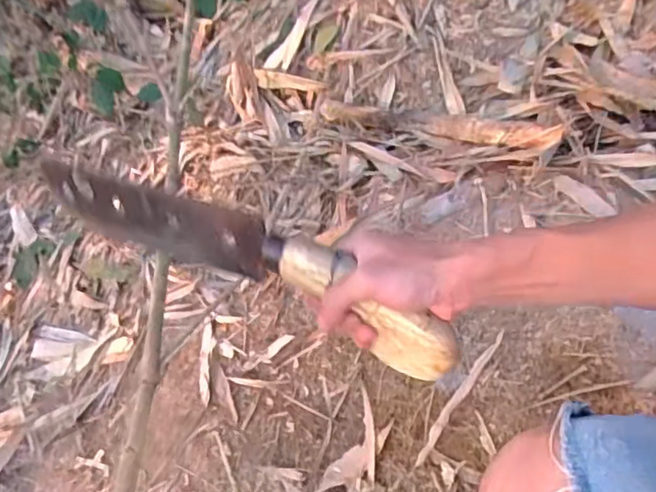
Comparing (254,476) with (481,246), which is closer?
(481,246)

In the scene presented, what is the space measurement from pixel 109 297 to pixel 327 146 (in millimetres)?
584

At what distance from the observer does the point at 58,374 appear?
1.287m

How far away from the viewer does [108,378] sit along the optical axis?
1216mm

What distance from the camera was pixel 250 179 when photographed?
48.68 inches

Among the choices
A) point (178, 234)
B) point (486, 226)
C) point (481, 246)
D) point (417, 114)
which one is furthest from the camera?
point (417, 114)

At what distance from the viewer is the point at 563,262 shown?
403 mm

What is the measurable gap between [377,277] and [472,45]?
911 mm

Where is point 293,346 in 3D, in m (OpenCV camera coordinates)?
(-0.058, 0.166, 0.982)

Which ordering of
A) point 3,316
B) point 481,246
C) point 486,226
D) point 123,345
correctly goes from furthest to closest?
point 3,316 → point 123,345 → point 486,226 → point 481,246

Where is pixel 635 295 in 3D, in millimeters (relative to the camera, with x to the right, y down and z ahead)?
(211, 34, 405)

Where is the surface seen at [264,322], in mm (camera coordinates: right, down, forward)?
(-113, 135, 1050)

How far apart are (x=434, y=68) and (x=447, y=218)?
1.457ft

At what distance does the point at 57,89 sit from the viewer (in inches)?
81.79

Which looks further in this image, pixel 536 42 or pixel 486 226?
pixel 536 42

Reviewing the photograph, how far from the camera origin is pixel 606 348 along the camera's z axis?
2.264 ft

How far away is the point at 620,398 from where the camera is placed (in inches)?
26.02

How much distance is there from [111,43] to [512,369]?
6.160 feet

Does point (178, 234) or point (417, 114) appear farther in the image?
point (417, 114)

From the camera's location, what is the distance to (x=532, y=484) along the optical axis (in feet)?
1.015

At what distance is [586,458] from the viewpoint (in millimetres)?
299

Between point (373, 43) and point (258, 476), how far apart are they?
35.62 inches

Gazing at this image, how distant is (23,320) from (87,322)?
0.811 ft
